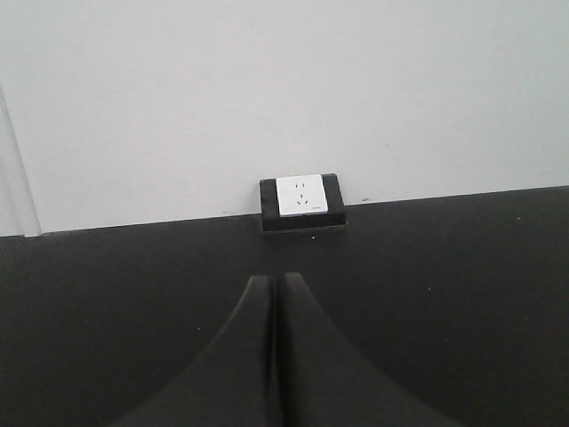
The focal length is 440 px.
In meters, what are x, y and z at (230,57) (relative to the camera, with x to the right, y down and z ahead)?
(-0.073, -0.234, 0.746)

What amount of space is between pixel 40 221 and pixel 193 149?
1.066 feet

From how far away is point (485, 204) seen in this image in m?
0.80

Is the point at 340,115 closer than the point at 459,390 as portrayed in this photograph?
No

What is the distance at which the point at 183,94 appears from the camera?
76.5cm

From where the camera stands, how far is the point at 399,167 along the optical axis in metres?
0.83

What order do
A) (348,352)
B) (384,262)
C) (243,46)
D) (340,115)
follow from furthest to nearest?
(340,115) → (243,46) → (384,262) → (348,352)

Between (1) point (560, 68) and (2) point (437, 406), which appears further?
(1) point (560, 68)

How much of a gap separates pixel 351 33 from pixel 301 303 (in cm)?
71.9

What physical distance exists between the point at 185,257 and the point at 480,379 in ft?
1.46

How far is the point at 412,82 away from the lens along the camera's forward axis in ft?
2.54

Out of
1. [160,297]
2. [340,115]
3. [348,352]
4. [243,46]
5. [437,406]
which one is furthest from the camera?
[340,115]

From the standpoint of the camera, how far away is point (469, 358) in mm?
438

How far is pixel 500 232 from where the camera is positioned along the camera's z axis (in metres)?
0.69

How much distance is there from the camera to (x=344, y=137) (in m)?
0.81

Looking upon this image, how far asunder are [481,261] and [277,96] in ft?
1.38

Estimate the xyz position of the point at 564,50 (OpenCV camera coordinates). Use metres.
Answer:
(0.507, -0.252, 0.766)

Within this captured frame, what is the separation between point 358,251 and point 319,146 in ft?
0.75

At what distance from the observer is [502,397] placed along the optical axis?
1.280ft

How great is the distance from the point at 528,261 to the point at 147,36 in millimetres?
673

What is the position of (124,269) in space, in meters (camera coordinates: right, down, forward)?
(-0.228, 0.116, 0.673)

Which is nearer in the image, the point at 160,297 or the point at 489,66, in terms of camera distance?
the point at 160,297

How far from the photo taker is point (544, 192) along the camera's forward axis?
82.8cm
